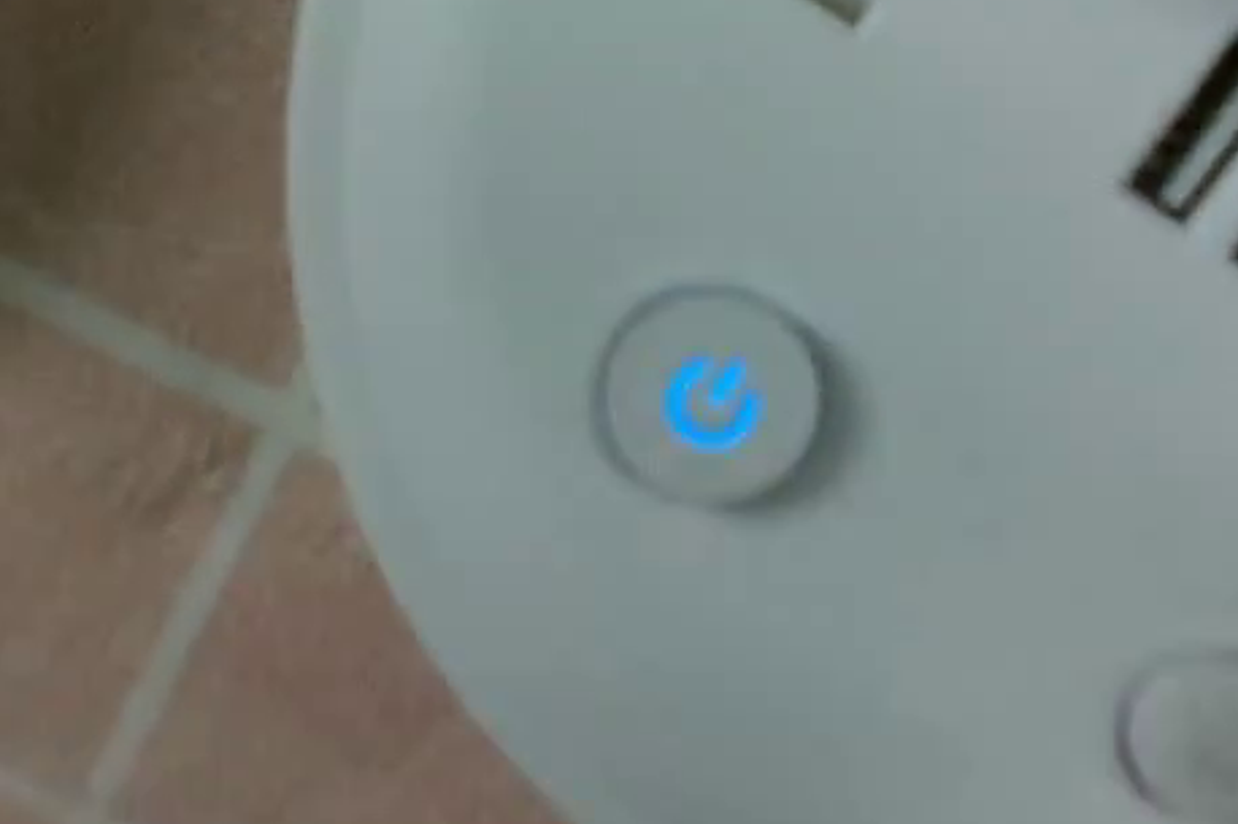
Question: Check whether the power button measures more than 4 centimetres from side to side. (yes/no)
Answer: no

